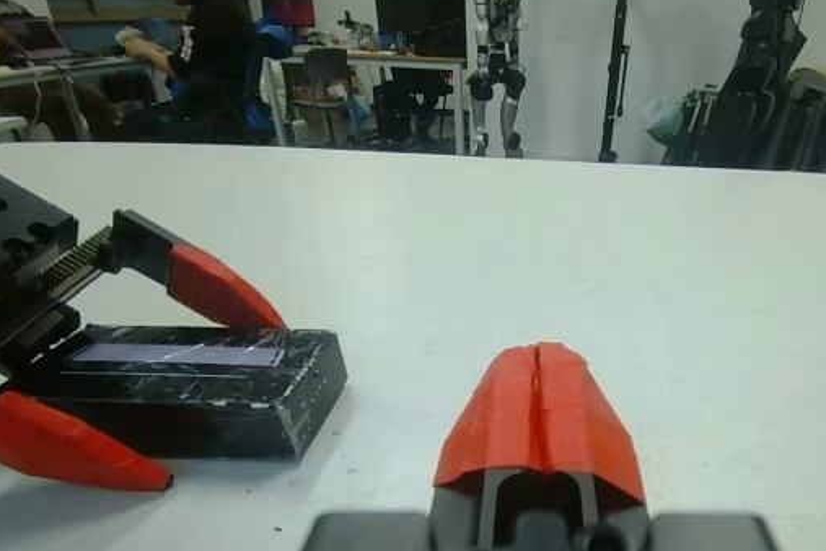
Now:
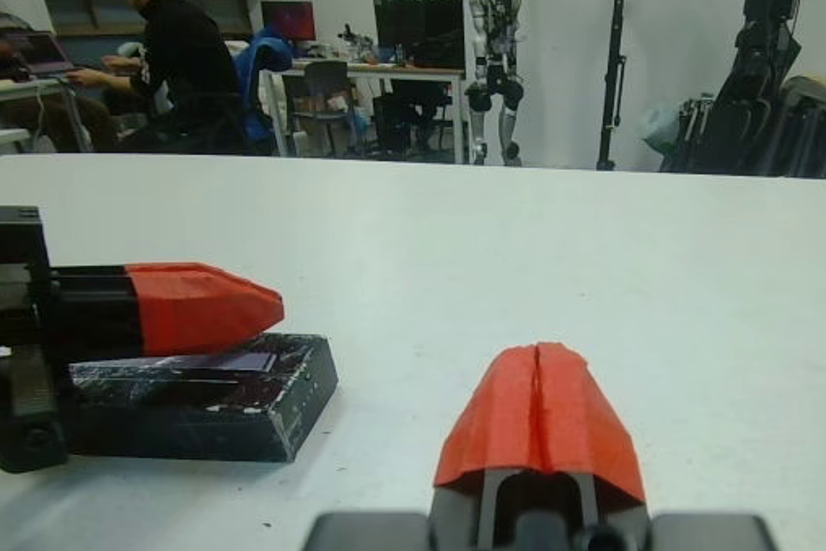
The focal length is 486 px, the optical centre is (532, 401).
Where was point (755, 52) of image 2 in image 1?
[760, 43]
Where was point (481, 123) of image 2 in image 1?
[482, 112]
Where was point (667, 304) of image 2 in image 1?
[676, 301]
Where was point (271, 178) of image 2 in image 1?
[274, 168]
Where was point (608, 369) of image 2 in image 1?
[619, 368]
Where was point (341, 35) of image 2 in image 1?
[341, 21]
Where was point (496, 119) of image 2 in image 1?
[497, 109]
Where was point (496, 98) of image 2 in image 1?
[497, 87]
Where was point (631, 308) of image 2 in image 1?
[640, 306]
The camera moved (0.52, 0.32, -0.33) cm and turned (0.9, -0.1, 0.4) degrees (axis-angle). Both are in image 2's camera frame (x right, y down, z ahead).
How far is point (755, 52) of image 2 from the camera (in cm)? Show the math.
In image 1: (760, 43)
Lens distortion: small
Corrected for the turn = (760, 43) rotated by (-0.9, 0.1, -0.4) degrees = (756, 53)
Disparity in x = 756 - 755 = 1 px, too small to triangulate
Depth by eye ≈ 151.6 cm
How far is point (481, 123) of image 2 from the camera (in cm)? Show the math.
In image 1: (482, 112)
Lens distortion: small
Corrected for the turn = (482, 112) rotated by (-0.9, 0.1, -0.4) degrees = (481, 123)
Disparity in x = 481 - 481 = 0 px, too small to triangulate
Depth by eye ≈ 271.8 cm
